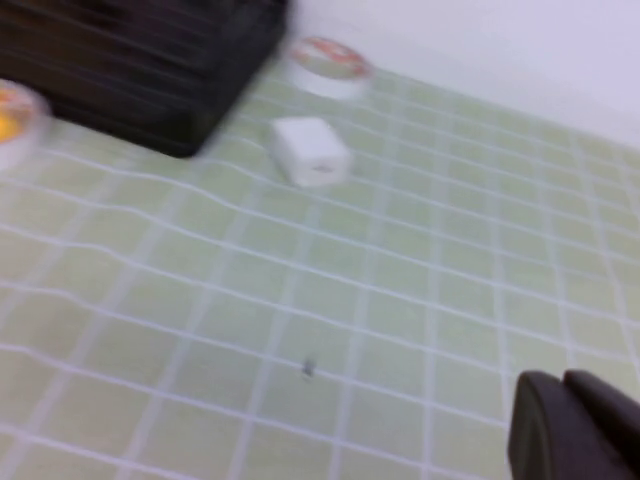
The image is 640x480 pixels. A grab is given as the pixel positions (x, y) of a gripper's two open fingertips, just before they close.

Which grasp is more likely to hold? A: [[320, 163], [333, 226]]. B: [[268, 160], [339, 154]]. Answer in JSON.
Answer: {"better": "B", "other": "finger_hits_object"}

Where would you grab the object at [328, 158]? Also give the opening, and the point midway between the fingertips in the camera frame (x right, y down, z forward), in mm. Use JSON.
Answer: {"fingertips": [[257, 152], [360, 169]], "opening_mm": 84, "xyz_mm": [-6, -73, 480]}

